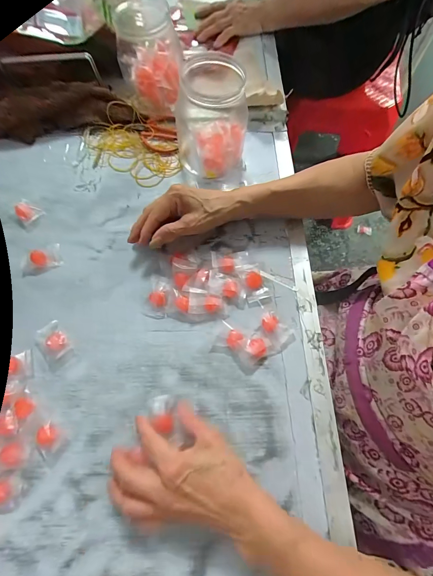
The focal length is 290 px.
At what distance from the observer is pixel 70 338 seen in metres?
0.38

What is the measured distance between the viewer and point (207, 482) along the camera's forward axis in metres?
0.26

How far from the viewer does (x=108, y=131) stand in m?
0.49

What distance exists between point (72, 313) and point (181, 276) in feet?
0.51

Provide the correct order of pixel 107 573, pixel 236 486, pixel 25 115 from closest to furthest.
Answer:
1. pixel 236 486
2. pixel 107 573
3. pixel 25 115

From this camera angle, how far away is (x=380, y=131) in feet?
2.54

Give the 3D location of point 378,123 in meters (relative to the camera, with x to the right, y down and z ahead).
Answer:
(0.433, -0.440, 0.769)

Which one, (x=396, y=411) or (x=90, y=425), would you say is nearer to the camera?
(x=396, y=411)

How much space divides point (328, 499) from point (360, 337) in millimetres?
181

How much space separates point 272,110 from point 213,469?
1.758ft

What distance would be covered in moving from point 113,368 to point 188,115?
0.41 m

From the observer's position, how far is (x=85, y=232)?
0.43m

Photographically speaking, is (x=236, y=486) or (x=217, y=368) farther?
(x=217, y=368)

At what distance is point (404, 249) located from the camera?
282mm

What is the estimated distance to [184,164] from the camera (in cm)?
46.0

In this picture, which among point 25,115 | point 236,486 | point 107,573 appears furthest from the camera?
point 25,115

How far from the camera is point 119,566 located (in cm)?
29.0

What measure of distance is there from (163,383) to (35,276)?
0.793 feet

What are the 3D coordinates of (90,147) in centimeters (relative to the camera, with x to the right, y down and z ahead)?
(-20.7, -23.2, 47.5)

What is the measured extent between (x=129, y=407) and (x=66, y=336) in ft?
0.42

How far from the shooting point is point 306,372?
35.1 cm

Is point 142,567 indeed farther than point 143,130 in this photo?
No

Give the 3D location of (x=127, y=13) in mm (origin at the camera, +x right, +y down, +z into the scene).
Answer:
(-133, -413, 432)
